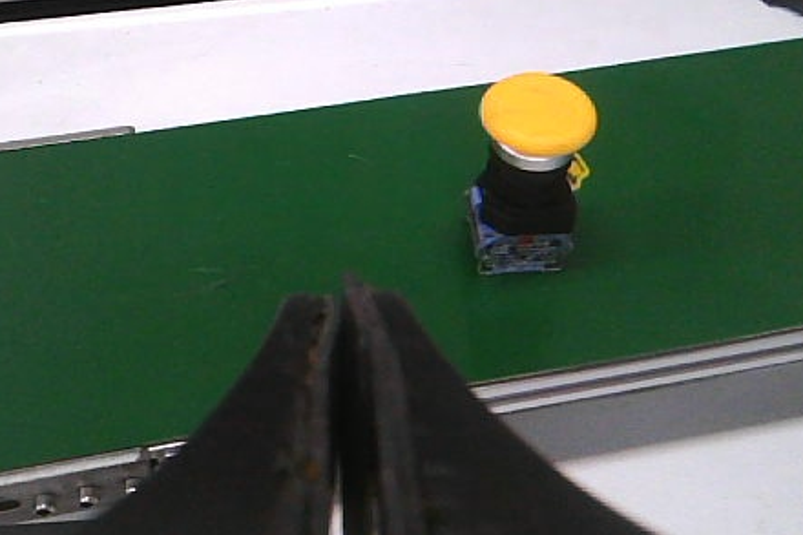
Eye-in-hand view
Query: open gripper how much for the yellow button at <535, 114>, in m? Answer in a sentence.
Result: The yellow button at <535, 114> is approximately 0.037 m in width.
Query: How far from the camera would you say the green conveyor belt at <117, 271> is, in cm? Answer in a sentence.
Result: The estimated depth of the green conveyor belt at <117, 271> from the camera is 34.8 cm.
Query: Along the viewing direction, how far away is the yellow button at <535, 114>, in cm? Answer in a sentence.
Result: The camera sees the yellow button at <535, 114> at a depth of 29.8 cm.
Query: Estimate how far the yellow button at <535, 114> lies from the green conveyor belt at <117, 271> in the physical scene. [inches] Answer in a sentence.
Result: The estimated distance from the yellow button at <535, 114> to the green conveyor belt at <117, 271> is 6.7 in.
